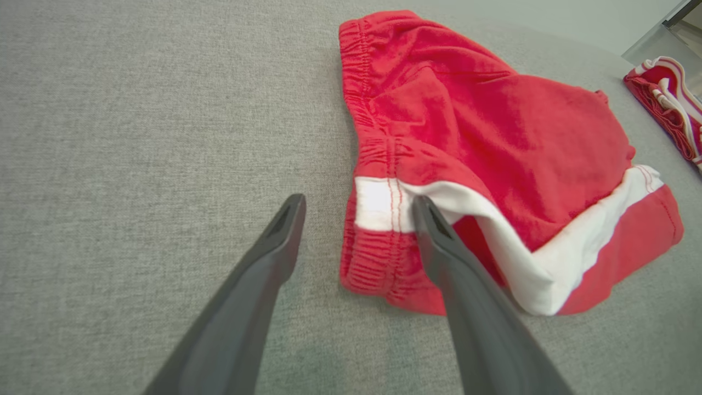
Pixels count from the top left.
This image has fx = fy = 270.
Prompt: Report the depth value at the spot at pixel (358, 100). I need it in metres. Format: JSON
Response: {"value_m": 0.167}

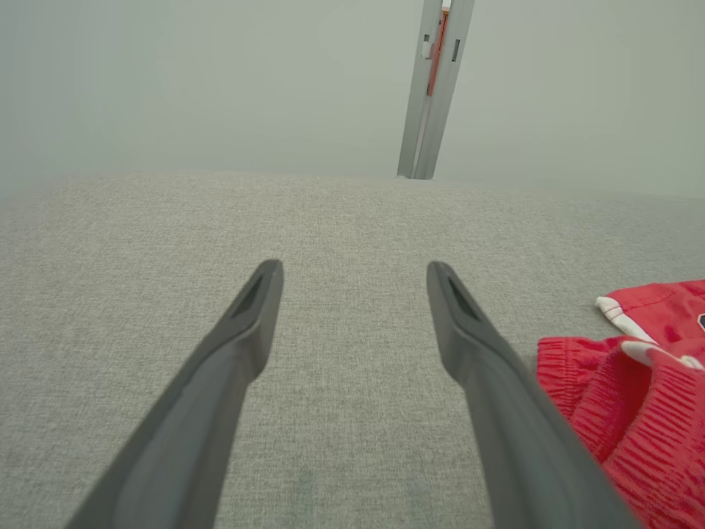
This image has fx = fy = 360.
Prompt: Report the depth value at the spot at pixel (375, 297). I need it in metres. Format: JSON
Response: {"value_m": 0.250}

